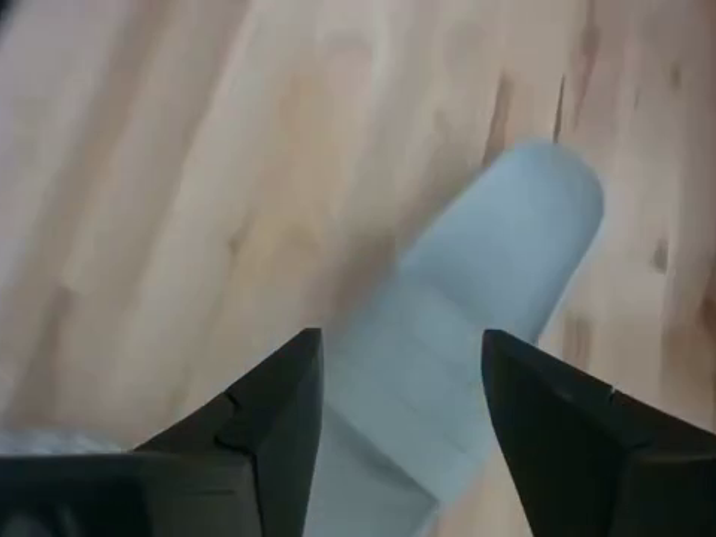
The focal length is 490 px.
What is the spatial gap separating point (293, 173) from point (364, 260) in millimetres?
71

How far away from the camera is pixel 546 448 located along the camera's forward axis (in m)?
0.08

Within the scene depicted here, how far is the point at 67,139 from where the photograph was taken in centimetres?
30.1

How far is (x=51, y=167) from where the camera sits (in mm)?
295

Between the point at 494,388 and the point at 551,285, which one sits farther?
the point at 551,285

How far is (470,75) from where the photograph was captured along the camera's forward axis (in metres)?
0.33

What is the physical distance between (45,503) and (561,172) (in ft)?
0.98

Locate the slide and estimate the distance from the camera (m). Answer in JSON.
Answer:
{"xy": [469, 315], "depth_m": 0.263}

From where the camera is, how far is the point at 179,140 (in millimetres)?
305

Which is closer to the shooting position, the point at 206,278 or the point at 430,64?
the point at 206,278

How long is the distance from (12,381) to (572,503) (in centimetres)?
29.1

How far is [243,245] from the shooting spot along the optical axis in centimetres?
29.1

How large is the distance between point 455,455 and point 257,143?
0.21m

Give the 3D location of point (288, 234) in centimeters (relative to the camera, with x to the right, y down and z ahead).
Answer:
(-4.2, -2.0, 29.5)

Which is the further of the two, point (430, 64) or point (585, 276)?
point (430, 64)

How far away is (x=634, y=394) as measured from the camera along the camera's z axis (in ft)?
0.93

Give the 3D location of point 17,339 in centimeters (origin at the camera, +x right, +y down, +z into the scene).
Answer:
(-18.7, 3.9, 26.8)

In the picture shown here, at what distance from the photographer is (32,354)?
0.876 feet
